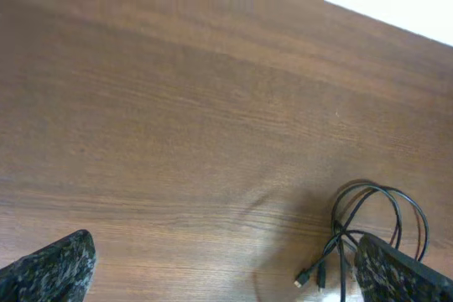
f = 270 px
How far forward is the small plug at <303, 277>, measured from the fingertips along where the gripper points? Roughly is fine. Write numbers in words.
=> Two hundred forty-six millimetres.
Looking at the image, is the small plug at <303, 277> situated on the gripper's left or right?
=> Right.
My camera shows the small plug at <303, 277>; should I move up or down in this frame to point straight at it?
=> Down.
